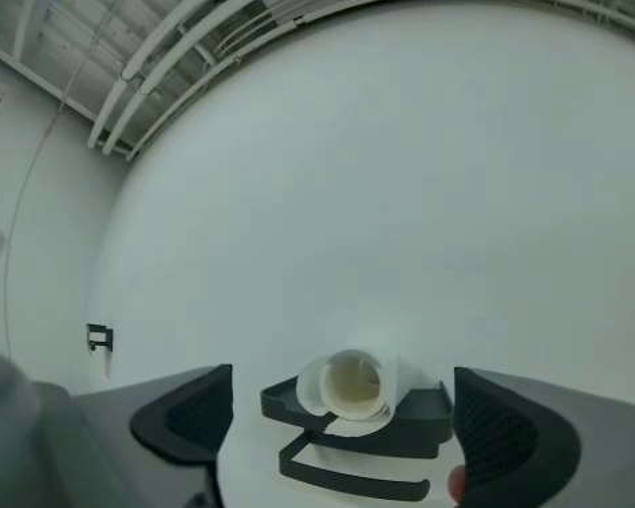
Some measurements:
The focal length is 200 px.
[request] Give me the depth of the spot at (275, 279).
[reply] Looking through the camera, the spot at (275, 279) is about 12.1 in away.
[request] Give me the depth of the spot at (367, 331).
[reply] Looking through the camera, the spot at (367, 331) is about 8.8 in away.
[request] Give me the depth of the spot at (223, 105).
[reply] Looking through the camera, the spot at (223, 105) is about 29.8 in away.
[request] Give me the depth of the spot at (507, 334).
[reply] Looking through the camera, the spot at (507, 334) is about 6.0 in away.
[request] Give me the depth of the spot at (318, 156).
[reply] Looking through the camera, the spot at (318, 156) is about 14.1 in away.
[request] Give me the depth of the spot at (362, 421).
[reply] Looking through the camera, the spot at (362, 421) is about 4.3 in away.
[request] Estimate the camera's range to the spot at (215, 409).
[reply] The distance between the lens and the spot at (215, 409) is 2.4 in.
